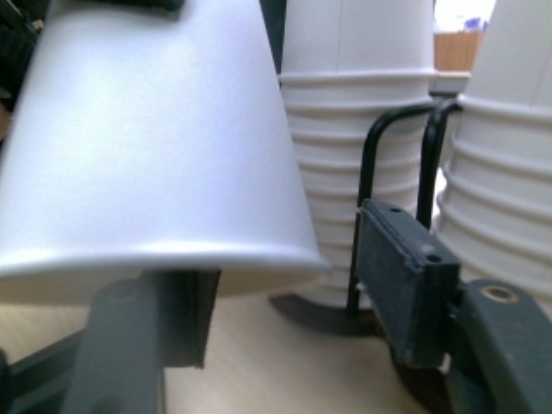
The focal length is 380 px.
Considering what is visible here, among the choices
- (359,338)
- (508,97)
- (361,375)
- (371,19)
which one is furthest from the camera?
(359,338)

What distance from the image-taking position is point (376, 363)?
20.0cm

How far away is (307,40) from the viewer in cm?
18.4

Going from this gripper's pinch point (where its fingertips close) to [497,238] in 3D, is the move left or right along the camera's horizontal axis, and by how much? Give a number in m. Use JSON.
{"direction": "right", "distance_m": 0.079}

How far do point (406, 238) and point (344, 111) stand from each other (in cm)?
11.2

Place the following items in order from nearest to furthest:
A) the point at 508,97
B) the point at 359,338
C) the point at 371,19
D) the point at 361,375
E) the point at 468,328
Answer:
1. the point at 468,328
2. the point at 508,97
3. the point at 371,19
4. the point at 361,375
5. the point at 359,338

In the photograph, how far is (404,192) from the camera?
201 millimetres

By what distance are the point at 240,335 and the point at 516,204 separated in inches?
6.10

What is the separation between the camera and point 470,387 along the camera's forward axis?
68 millimetres

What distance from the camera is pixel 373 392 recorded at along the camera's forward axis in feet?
0.597

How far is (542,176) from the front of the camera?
13.0 centimetres

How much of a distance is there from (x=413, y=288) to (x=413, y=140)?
136mm

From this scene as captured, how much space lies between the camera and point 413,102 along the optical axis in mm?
185

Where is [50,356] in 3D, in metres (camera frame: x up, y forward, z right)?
(-0.026, 0.063, -0.039)

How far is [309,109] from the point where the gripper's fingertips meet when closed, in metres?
0.096

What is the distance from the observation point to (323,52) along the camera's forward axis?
0.180 m

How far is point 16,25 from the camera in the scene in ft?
0.441

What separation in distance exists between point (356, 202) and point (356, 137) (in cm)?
3.5

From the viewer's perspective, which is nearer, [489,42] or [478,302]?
[478,302]

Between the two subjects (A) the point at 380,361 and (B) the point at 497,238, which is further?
(A) the point at 380,361

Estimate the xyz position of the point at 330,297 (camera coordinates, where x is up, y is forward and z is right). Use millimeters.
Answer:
(-53, 222, 32)

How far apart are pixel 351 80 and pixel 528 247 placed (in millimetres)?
100

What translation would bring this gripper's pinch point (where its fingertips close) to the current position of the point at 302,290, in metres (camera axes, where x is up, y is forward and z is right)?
(-0.045, 0.118, 0.013)

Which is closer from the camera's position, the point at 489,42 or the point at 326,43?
the point at 489,42

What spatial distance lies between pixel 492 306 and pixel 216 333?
180 mm

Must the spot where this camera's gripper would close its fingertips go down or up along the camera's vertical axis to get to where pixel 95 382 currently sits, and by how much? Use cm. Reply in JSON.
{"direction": "down", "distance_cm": 1.7}

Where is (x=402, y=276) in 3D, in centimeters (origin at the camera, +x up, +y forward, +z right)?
(-1.5, 7.9, 2.6)
